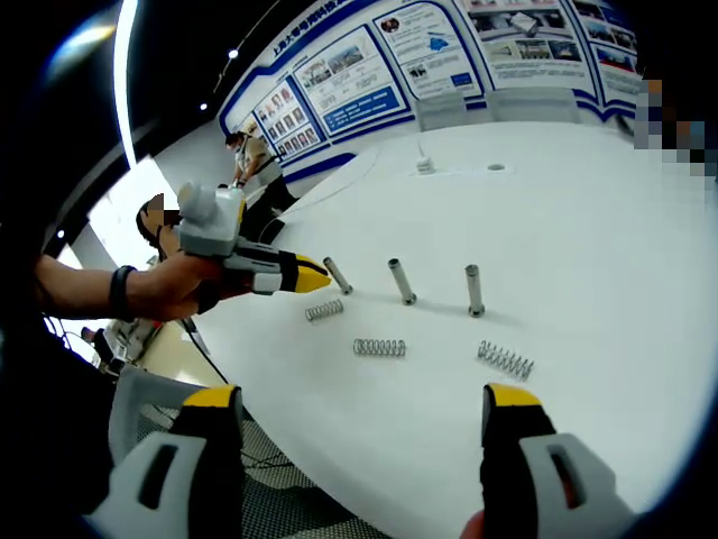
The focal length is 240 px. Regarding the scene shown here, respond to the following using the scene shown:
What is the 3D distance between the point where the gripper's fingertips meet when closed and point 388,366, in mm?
94

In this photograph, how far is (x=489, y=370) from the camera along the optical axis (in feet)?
0.55

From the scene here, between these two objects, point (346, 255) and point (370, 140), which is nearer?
point (346, 255)

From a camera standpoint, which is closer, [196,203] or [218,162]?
[196,203]

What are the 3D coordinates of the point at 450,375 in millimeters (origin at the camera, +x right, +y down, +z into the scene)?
(75, 84, 181)

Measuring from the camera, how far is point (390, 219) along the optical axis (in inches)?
16.65

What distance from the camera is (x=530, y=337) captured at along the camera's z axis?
0.549 ft

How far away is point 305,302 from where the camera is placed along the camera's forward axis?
1.141ft

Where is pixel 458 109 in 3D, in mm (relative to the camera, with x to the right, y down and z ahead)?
(760, -1351, 1428)

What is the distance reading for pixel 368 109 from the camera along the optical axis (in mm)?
2027

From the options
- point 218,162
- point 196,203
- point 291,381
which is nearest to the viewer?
point 196,203

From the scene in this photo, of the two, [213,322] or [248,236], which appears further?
[248,236]

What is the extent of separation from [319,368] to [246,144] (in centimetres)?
249.1

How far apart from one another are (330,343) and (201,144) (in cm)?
490.0

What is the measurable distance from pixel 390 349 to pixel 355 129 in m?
2.74

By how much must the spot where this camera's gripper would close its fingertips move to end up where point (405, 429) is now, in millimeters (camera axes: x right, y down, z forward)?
(30, 61, 36)

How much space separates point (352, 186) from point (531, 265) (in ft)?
1.87

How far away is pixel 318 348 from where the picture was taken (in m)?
0.27

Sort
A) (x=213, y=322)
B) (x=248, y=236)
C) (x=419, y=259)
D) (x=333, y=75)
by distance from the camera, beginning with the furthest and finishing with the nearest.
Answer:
(x=333, y=75) > (x=248, y=236) > (x=213, y=322) > (x=419, y=259)

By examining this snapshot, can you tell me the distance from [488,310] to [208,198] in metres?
0.29

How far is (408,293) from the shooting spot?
252 millimetres

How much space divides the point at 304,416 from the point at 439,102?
2.17m

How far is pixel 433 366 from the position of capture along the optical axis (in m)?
0.20

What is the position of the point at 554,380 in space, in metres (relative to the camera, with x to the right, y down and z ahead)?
(0.153, 0.082, 0.129)

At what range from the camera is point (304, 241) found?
1.695 ft

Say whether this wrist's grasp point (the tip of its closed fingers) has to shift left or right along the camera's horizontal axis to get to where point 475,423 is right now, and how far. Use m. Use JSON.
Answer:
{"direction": "right", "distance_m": 0.081}

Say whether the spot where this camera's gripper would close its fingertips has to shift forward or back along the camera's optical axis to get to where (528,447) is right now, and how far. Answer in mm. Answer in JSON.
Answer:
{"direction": "back", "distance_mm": 77}
